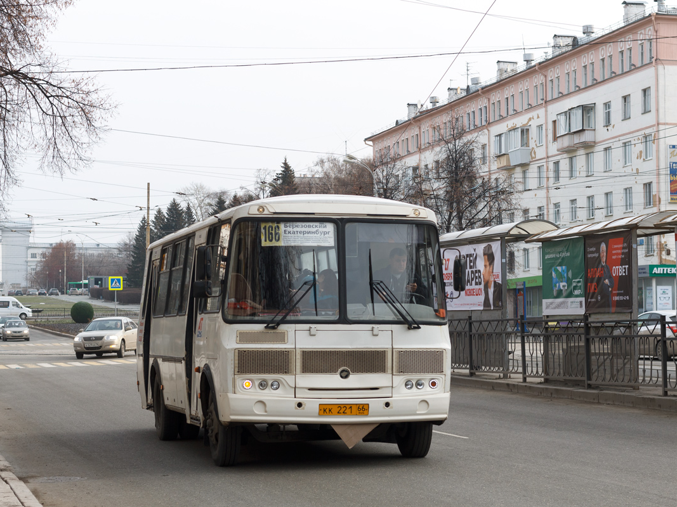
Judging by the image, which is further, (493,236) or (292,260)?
(493,236)

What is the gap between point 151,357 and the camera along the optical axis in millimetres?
13327

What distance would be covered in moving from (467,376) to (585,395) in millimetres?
5765

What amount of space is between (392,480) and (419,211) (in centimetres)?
284

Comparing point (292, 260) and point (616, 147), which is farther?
point (616, 147)

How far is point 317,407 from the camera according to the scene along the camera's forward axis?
925 cm

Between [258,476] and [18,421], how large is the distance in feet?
25.4

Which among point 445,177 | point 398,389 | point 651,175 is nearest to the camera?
point 398,389

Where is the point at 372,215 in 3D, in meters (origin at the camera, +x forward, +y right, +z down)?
(9.87, 0.35, -0.39)

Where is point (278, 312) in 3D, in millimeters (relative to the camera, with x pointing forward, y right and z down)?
(9447, -585, 576)

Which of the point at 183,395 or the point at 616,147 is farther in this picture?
the point at 616,147

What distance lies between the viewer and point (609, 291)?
59.1ft

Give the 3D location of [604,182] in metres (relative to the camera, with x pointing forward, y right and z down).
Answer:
(60.24, 16.74, -4.48)

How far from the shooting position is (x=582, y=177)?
204ft

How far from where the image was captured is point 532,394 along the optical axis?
19.3 meters

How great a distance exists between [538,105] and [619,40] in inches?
390

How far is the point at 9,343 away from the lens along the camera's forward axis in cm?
5549

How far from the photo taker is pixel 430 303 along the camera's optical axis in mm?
9839

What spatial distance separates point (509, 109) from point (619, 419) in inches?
2325

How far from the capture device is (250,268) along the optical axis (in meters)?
9.62

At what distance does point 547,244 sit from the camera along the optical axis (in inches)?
806

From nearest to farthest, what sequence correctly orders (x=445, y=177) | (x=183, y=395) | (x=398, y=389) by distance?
(x=398, y=389), (x=183, y=395), (x=445, y=177)

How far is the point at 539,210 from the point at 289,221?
5950 cm
